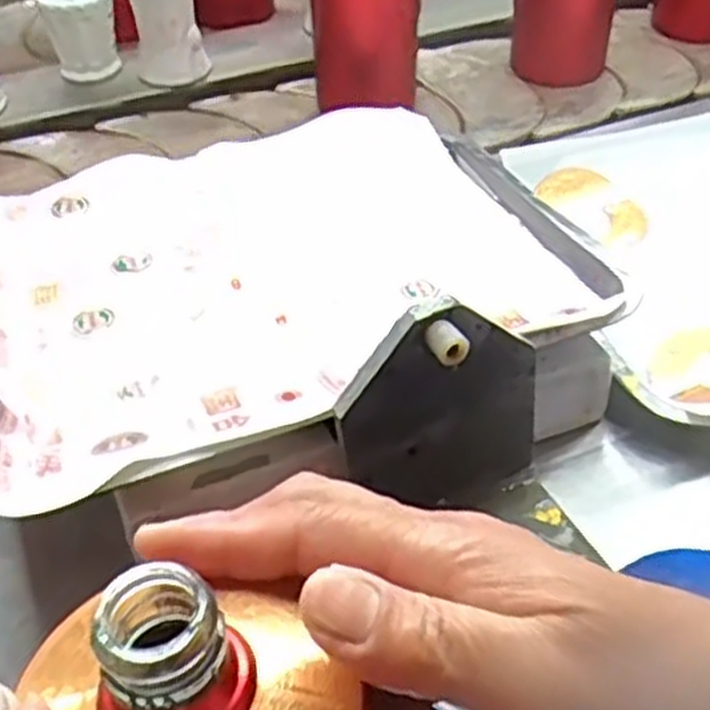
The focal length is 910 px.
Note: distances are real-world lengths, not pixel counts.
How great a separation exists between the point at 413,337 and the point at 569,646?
0.674 feet

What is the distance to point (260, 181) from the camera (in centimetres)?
62.5

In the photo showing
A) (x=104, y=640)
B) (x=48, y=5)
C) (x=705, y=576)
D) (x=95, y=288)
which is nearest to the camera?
(x=104, y=640)

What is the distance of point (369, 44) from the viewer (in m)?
0.709

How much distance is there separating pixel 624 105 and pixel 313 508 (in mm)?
620

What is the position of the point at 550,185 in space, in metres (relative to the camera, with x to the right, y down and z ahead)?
(0.146, -0.126, 0.677)

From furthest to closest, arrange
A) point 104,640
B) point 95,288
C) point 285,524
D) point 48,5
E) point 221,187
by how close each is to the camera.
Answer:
point 48,5 → point 221,187 → point 95,288 → point 285,524 → point 104,640

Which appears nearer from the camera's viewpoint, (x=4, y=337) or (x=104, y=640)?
(x=104, y=640)

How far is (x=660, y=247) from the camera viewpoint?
0.758 metres

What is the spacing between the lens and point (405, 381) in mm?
401

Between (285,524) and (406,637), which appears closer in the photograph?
(406,637)

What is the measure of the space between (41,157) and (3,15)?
0.955ft

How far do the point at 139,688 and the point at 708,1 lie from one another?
84.8cm

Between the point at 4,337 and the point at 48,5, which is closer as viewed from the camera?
the point at 4,337

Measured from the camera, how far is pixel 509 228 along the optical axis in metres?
0.576

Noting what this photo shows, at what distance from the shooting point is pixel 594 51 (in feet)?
2.604

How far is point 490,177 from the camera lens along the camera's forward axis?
608 mm

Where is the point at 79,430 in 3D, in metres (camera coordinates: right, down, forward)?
(-0.135, 0.037, 0.451)

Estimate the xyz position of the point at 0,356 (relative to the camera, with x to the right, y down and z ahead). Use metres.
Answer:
(-0.184, 0.001, 0.480)

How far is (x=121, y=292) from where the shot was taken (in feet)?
1.774

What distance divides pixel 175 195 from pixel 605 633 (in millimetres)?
476

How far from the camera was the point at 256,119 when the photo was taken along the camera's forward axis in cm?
75.4

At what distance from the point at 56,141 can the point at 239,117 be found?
0.478 feet
